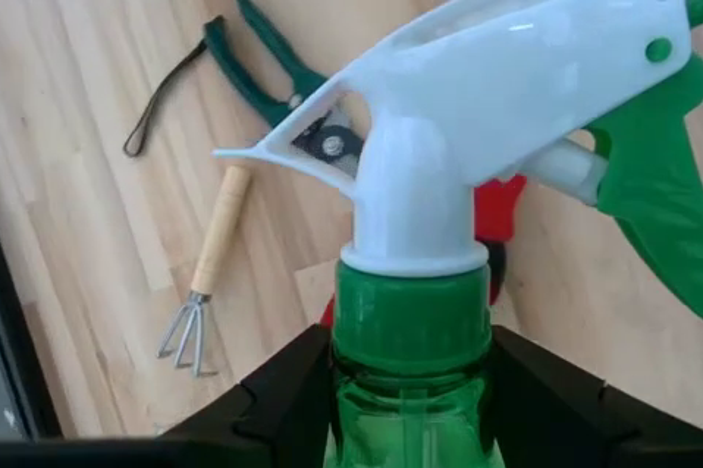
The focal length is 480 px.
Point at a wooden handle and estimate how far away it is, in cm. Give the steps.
Pixel: (237, 178)
Opposite edges: (200, 292), (240, 167)
Size in the image = √((240 - 200)² + (292 - 167)²) = 131 px
Real size ≈ 9.0 cm
Distance from the camera = focal length × real size / size in the image = 480 × 9.0 / 131 = 33.0 cm
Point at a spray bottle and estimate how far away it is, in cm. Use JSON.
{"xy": [501, 74], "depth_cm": 7.2}
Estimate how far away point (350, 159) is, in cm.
30.6
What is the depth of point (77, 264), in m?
0.381
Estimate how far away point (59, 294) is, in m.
0.390
